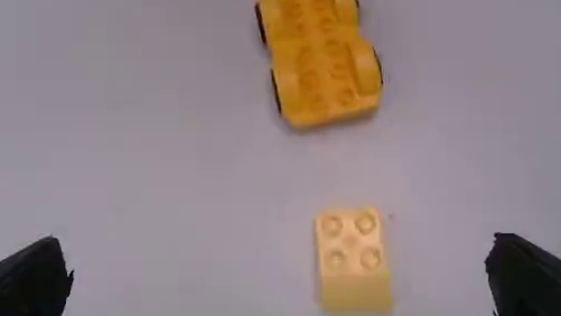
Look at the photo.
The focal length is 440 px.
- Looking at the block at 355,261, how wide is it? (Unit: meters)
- Approximately 0.033 meters.
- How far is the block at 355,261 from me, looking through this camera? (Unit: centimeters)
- Approximately 20.8 centimeters.
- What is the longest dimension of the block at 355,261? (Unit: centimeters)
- Approximately 5.0 centimeters.
